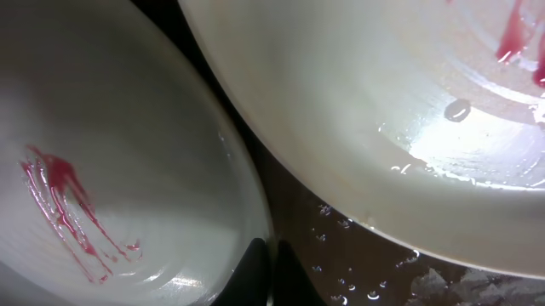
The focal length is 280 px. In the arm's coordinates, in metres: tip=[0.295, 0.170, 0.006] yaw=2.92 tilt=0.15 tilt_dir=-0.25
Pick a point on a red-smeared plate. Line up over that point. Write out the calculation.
Red-smeared plate: pixel (129, 169)
Going straight down, the gripper lands at: (275, 224)
Offset right in the picture: about -0.057 m
Offset up in the picture: about 0.021 m
Picture right, in the arm's axes = (cos(yaw), sin(yaw)) = (cos(2.92), sin(2.92)) = (-0.976, 0.220)
Picture up, in the arm's axes = (-sin(yaw), cos(yaw)) = (-0.220, -0.976)
Move = offset right * picture right + offset up * picture up = -0.057 * (-0.976, 0.220) + 0.021 * (-0.220, -0.976) = (0.051, -0.033) m
New position = tip + move = (0.295, 0.170) + (0.051, -0.033) = (0.346, 0.137) m
Distance to move = sqrt(0.051^2 + (-0.033)^2) = 0.061 m
Lined up before the move (within 0.02 m)? 0.061 >= 0.02, so no
